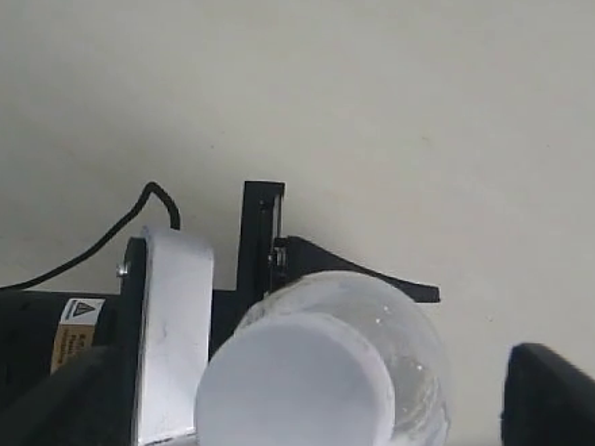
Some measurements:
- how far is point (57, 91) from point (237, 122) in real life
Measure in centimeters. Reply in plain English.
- Just about 13.2 cm.
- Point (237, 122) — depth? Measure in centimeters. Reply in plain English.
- Around 42.1 cm.
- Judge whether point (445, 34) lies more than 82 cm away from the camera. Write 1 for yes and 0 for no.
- 0
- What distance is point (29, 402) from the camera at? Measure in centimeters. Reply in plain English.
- Estimated at 9.6 cm.
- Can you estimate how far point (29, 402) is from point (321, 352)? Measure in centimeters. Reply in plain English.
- 5.9 cm or so.
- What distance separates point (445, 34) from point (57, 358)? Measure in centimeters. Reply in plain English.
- Somewhere around 28.8 cm.
